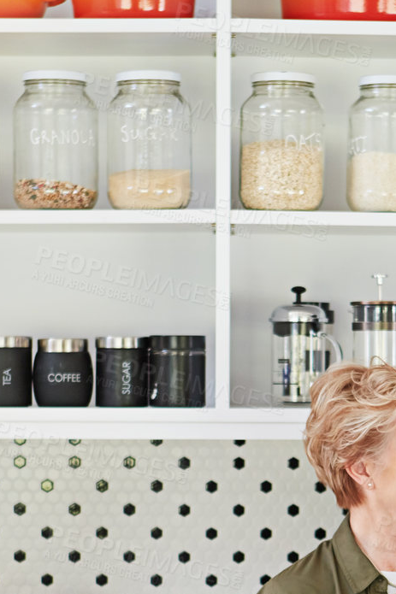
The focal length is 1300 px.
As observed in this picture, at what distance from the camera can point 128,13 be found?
7.82 ft

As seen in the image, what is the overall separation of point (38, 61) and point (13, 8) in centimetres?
22

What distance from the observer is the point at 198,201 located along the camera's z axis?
102 inches

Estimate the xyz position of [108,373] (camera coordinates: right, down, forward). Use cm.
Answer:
(-16, 14, 237)

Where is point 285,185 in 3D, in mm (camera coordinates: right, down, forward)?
(155, -195, 2340)

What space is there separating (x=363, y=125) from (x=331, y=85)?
221mm

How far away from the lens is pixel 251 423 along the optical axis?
229 centimetres

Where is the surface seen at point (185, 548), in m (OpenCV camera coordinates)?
(-0.03, 0.50, 2.57)

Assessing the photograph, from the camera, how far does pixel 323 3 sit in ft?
7.69

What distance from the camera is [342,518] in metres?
2.56

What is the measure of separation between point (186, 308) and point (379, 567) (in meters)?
0.88

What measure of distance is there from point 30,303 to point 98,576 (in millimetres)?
554

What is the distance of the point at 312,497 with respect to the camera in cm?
256

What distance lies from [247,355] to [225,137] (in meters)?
0.47

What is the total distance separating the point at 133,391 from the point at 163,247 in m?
0.36

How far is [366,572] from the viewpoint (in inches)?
71.4

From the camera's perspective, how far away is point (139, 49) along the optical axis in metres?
2.51

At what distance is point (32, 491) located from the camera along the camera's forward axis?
2595 millimetres
